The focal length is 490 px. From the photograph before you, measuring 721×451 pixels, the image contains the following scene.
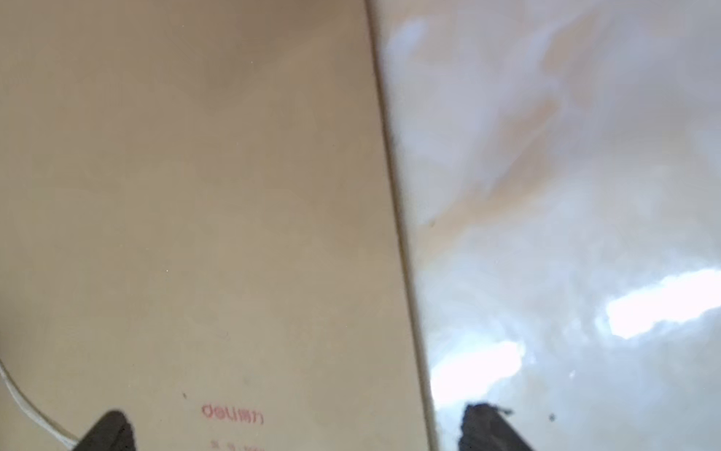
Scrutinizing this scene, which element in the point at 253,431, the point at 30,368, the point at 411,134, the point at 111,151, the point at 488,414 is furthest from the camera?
the point at 30,368

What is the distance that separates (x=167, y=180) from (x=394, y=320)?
0.079 m

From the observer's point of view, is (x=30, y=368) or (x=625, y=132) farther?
(x=30, y=368)

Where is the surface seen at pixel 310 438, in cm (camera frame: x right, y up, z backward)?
(-1.8, -6.4, -17.1)

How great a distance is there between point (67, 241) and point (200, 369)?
65 millimetres

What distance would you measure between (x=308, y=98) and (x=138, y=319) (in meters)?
0.103

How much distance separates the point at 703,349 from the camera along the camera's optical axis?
0.127 meters

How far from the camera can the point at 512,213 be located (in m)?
0.125

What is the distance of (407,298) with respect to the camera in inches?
5.55

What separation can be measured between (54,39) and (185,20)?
50 millimetres

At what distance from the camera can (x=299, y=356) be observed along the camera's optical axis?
0.522 ft

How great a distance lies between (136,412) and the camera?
194mm

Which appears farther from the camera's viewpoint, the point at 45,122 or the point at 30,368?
the point at 30,368

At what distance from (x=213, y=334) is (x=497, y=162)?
0.106 meters

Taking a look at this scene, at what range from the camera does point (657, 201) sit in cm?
11.6

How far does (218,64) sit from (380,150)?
50 millimetres

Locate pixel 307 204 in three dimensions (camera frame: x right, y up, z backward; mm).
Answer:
(-16, 6, -138)

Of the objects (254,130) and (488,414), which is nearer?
(488,414)

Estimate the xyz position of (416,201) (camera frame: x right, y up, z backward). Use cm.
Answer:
(1.4, 0.7, -13.0)

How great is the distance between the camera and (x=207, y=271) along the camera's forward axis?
0.157m

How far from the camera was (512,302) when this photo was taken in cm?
13.5

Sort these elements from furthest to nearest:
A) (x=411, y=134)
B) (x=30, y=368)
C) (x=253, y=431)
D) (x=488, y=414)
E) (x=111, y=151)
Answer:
(x=30, y=368) > (x=253, y=431) > (x=111, y=151) > (x=411, y=134) > (x=488, y=414)

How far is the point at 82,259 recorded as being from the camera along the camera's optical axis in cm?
17.0
